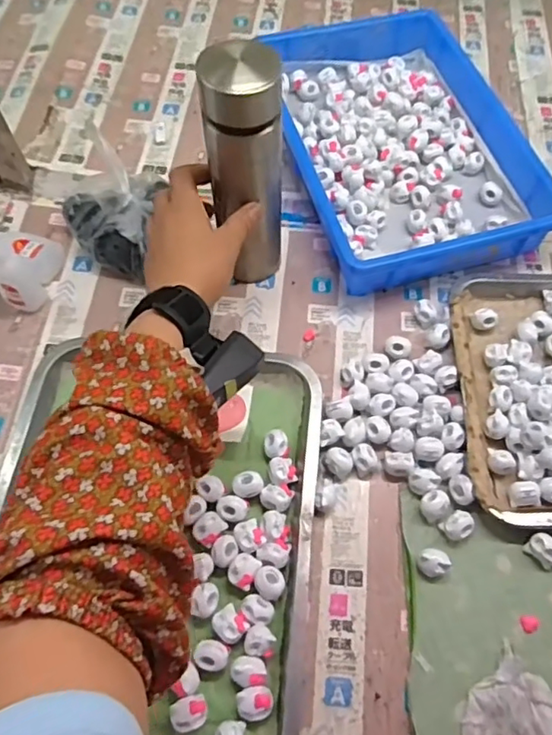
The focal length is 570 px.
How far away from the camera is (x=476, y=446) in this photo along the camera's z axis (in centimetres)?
48.5

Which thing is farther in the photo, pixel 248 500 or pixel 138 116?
pixel 138 116

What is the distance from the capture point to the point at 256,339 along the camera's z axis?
0.57 metres

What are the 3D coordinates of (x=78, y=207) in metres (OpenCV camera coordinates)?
(-0.200, -0.162, 0.609)

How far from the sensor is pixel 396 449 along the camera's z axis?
1.631ft

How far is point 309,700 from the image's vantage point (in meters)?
0.41

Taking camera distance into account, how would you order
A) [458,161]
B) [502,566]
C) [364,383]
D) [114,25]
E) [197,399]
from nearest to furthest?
[197,399] < [502,566] < [364,383] < [458,161] < [114,25]

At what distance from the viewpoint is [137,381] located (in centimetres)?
35.3

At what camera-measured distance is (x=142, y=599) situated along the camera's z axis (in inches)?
11.12

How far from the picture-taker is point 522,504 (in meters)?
0.47

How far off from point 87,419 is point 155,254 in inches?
7.62

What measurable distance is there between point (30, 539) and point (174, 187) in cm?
32.1

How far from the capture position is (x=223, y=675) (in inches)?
16.30

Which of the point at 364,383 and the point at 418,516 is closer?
the point at 418,516

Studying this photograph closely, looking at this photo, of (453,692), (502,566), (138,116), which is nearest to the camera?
(453,692)

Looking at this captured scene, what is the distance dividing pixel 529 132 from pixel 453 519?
1.681ft

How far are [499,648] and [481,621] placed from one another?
22 millimetres

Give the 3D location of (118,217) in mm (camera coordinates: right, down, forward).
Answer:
(-150, -143, 571)

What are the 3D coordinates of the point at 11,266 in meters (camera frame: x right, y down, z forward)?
(-0.246, -0.093, 0.555)

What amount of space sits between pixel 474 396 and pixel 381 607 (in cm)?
20.3

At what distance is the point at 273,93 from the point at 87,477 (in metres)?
0.32

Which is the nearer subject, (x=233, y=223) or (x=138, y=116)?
(x=233, y=223)

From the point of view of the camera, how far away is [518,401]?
0.51m
